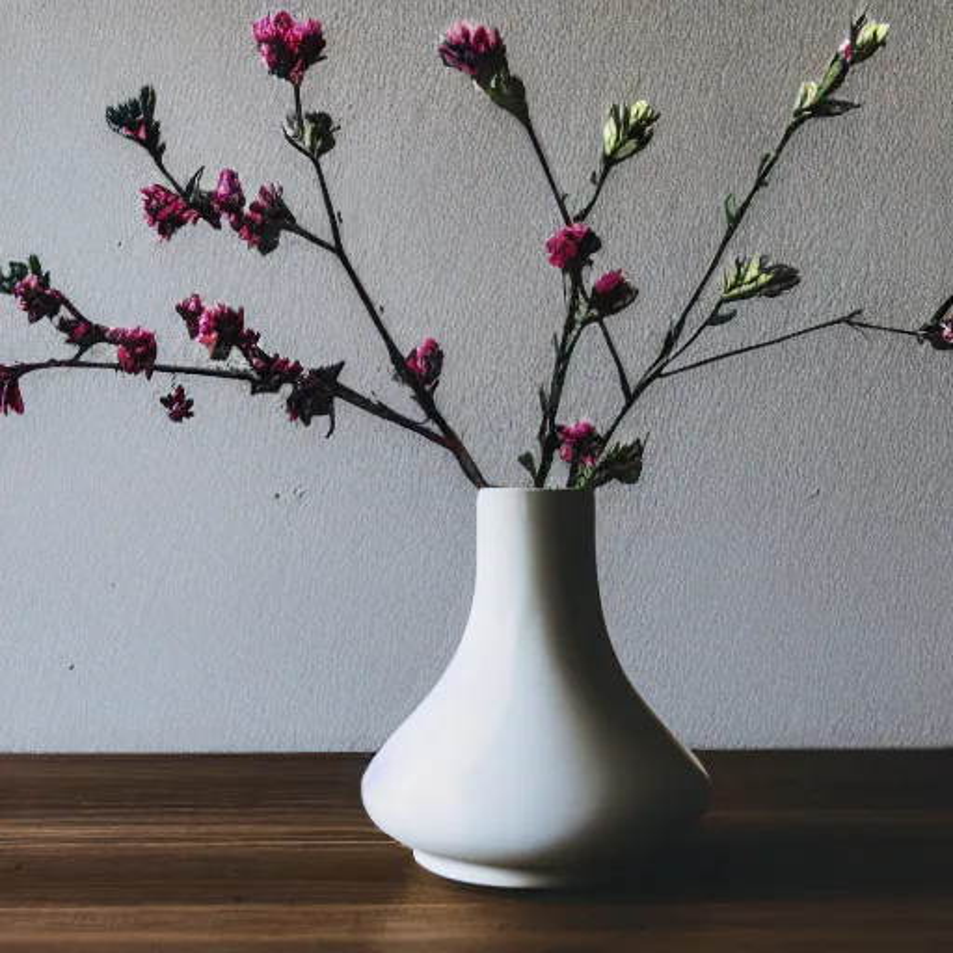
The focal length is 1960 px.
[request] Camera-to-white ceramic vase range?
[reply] 101.8 cm
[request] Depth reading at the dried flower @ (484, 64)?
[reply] 97.1 cm
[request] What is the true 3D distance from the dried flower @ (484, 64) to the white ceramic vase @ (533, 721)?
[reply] 33.6 cm
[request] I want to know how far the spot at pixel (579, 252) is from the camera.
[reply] 99.7 cm
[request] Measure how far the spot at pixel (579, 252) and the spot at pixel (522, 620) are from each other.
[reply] 19.8 cm
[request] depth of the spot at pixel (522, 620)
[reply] 104.2 cm
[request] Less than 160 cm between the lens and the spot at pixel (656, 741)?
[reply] Yes
